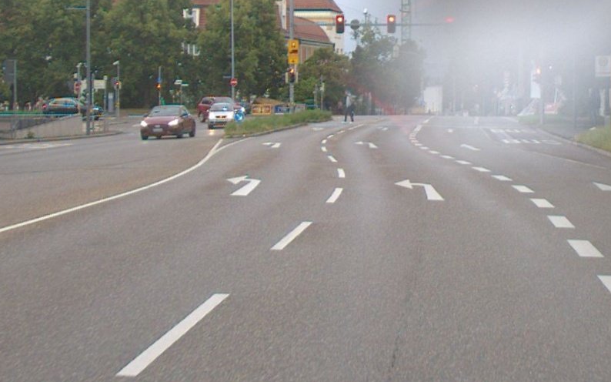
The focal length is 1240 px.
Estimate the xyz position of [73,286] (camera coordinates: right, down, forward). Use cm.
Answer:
(-192, 74, 1058)

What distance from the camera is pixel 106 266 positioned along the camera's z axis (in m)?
11.7

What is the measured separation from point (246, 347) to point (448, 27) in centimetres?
6694

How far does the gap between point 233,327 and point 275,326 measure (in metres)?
0.35

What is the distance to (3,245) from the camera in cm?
1336

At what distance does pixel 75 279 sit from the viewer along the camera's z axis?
10.9 metres

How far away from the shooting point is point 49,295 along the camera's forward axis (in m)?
10.1

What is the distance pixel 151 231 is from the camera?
14746 millimetres

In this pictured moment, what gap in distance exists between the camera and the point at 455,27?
73.5 metres

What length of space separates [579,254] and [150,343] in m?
6.13

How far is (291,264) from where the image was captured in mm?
11934

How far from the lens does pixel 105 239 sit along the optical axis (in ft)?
46.0

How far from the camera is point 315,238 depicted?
14.3m

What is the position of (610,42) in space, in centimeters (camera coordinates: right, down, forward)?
(1530, -706, 6110)

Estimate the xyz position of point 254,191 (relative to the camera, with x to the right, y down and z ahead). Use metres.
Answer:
(-0.85, 0.00, 21.06)
